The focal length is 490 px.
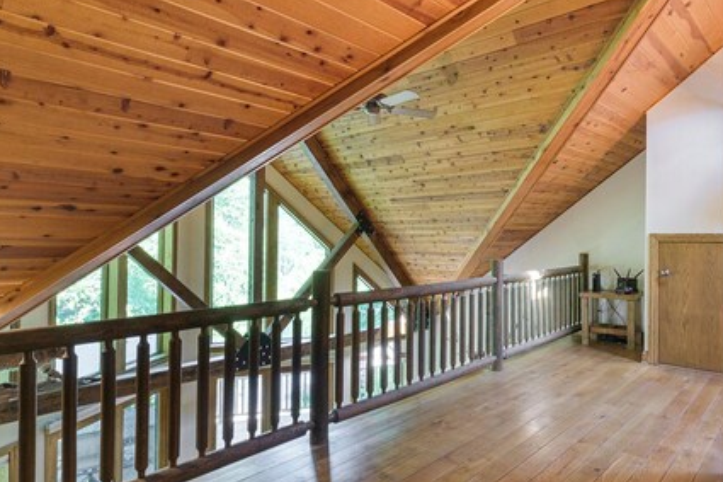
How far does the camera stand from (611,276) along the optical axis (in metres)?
5.60

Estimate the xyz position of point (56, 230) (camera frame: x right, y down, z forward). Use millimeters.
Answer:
(-1678, -61, 2883)

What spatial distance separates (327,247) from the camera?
7884 millimetres

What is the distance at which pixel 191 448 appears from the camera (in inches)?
258

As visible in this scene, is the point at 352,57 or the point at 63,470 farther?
the point at 352,57

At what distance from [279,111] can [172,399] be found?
150 centimetres

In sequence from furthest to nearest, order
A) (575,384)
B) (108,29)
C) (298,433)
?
(575,384), (298,433), (108,29)

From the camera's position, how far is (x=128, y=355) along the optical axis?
253 inches

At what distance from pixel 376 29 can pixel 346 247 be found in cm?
455

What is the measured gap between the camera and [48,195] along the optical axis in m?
2.56

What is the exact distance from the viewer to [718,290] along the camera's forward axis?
403cm

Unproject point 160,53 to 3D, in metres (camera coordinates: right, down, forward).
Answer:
(-0.79, -0.75, 2.02)

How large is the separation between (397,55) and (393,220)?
4.06 meters

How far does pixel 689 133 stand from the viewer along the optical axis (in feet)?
13.7

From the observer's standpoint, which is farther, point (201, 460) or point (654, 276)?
point (654, 276)

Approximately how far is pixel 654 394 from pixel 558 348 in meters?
1.52

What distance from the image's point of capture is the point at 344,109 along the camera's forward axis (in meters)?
2.82

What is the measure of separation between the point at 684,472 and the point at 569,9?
300cm

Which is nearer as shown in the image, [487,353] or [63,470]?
[63,470]

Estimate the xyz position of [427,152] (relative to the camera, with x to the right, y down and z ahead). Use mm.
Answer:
(707, -924, 5027)

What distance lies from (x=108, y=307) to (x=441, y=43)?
5.34 meters

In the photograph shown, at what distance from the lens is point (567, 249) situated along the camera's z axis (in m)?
6.01

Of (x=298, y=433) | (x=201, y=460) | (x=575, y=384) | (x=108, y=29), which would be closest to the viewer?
(x=108, y=29)
